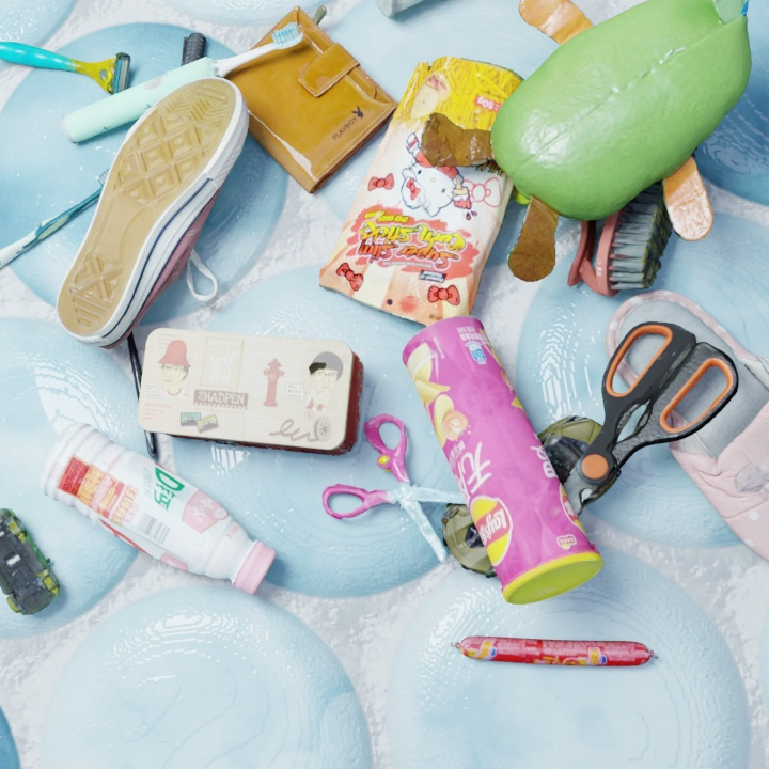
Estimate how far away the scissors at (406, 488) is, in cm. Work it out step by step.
Edge pixels: (321, 499), (447, 551)
Real size across the view ~ 10.7 cm
Apparent size = sqrt((447 - 321)**2 + (551 - 499)**2) = 136 px
Focal length ~ 980 px
Depth = focal length * real size / apparent size = 980 * 10.7 / 136 = 77.1 cm
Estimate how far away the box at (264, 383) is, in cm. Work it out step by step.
Edge pixels: (139, 382), (360, 403)
Real size across the view ~ 17.9 cm
Apparent size = sqrt((360 - 139)**2 + (403 - 382)**2) = 222 px
Depth = focal length * real size / apparent size = 980 * 17.9 / 222 = 79.0 cm
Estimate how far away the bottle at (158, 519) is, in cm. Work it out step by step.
Edge pixels: (52, 447), (265, 575)
Real size across the view ~ 20.0 cm
Apparent size = sqrt((265 - 52)**2 + (575 - 447)**2) = 249 px
Depth = focal length * real size / apparent size = 980 * 20.0 / 249 = 78.7 cm
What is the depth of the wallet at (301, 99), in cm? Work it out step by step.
Edge pixels: (257, 42), (361, 147)
Real size across the view ~ 12.6 cm
Apparent size = sqrt((361 - 257)**2 + (147 - 42)**2) = 148 px
Depth = focal length * real size / apparent size = 980 * 12.6 / 148 = 83.4 cm
